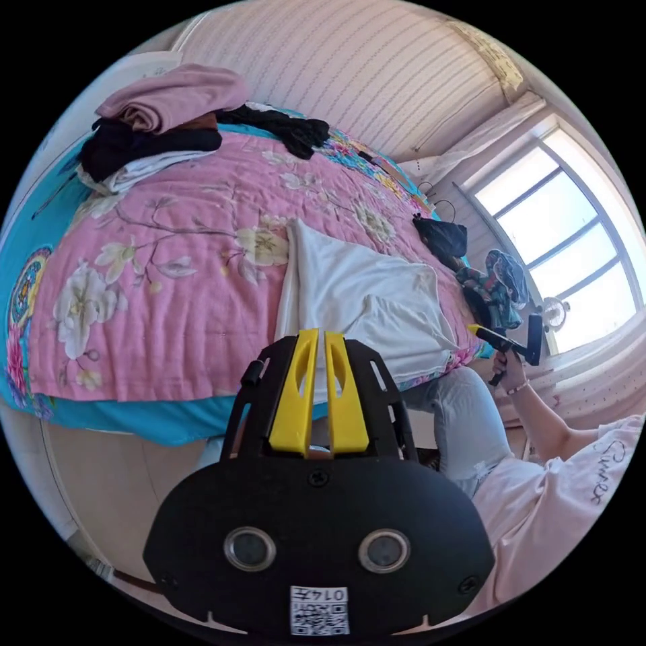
Prompt: The point at x=254, y=322 is how far from the point at x=390, y=478 (cm)? Digits only.
Response: 22.3

Prompt: By how much does the camera's distance to the point at x=468, y=441 exceed its distance to the point at x=390, y=478 (cm)? Digits only.
Response: 30.7

Prompt: Are the camera and the point at x=340, y=160 more than 50 cm apart?
Response: yes

Prompt: Please give distance of the point at x=277, y=304 from the point at x=468, y=441. Report lengths in cm. Digits only.
Response: 54.4

Prompt: camera-to-point at x=388, y=176 minus camera-to-point at x=191, y=341 (cm)? Digits only.
Response: 76.2

